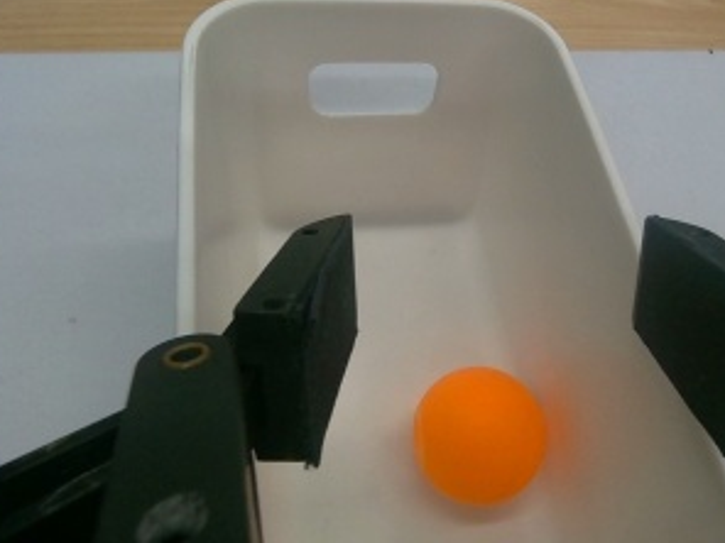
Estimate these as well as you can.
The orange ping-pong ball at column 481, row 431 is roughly 4.1 cm across.
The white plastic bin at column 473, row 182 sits 20.8 cm from the camera.
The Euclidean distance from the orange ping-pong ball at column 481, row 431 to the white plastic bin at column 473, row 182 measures 9.4 cm.
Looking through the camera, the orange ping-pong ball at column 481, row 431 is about 16.2 cm away.
